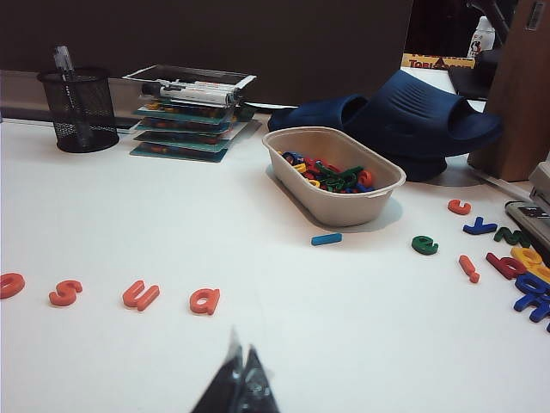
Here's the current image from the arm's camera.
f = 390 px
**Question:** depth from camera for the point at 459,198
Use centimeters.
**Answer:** Looks like 47.5 cm.

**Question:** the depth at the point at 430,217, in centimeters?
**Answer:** I'd say 43.5 cm.

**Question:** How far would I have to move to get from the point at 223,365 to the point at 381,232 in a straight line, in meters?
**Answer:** Approximately 0.218 m.

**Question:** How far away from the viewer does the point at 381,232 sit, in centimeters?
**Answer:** Depth: 40.6 cm.

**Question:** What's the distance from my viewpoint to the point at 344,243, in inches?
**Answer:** 15.2 in from the camera.

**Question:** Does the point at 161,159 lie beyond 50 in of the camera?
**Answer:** No

